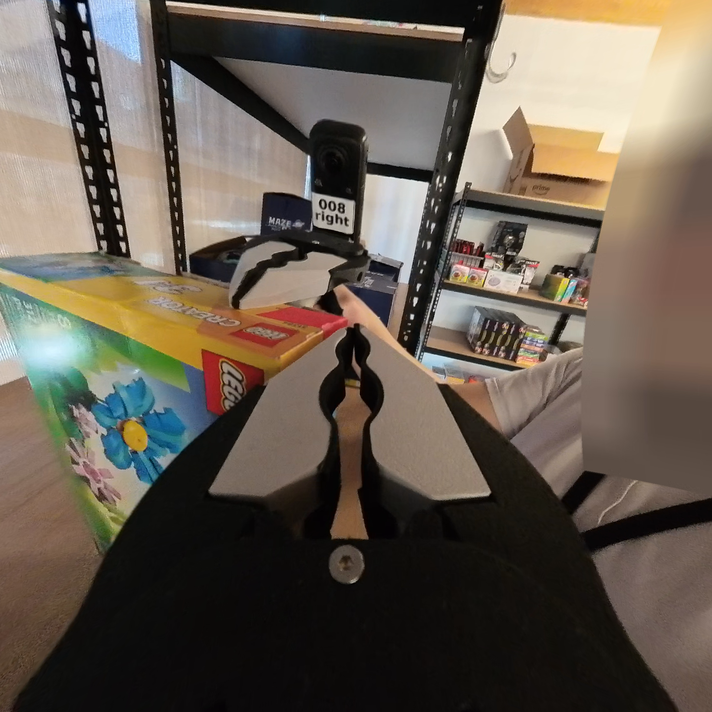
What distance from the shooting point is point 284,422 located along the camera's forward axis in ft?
0.271

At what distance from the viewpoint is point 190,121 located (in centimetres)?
69.1

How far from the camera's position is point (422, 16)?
1.224 feet

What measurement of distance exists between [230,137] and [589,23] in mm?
2740

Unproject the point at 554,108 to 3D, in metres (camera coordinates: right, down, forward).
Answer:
(1.455, -1.811, 2.189)

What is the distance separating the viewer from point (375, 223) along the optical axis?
2.708 metres

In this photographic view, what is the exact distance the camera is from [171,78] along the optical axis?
0.620 metres

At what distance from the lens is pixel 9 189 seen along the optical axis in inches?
16.64

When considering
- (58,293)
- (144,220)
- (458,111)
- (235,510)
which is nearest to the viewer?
(235,510)

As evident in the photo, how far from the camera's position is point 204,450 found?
0.247 ft

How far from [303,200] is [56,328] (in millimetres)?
876

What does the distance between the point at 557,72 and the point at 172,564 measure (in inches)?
127.86

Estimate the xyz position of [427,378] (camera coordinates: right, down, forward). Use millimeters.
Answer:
(24, 7, 99)

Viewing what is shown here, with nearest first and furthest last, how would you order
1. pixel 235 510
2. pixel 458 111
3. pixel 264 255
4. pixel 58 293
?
1. pixel 235 510
2. pixel 58 293
3. pixel 264 255
4. pixel 458 111

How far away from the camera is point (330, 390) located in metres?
0.100

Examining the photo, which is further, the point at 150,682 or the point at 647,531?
the point at 647,531

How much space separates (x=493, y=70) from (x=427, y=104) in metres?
2.300

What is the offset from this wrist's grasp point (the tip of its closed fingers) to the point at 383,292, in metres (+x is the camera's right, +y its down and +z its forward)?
(0.066, -0.139, 0.563)

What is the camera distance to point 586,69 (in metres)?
2.075

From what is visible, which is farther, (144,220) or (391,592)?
(144,220)

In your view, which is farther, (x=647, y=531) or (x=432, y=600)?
(x=647, y=531)

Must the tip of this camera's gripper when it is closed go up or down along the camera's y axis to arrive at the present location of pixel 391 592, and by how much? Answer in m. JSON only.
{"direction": "down", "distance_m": 0.051}

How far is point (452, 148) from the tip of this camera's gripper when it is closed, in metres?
0.408

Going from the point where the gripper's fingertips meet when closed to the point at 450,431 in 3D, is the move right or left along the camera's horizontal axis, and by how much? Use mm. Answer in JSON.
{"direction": "right", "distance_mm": 26}

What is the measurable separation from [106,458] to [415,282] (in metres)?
0.441

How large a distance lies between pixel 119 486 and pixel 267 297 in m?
0.160

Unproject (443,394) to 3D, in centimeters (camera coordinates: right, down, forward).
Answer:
(2.7, 1.2, 9.1)
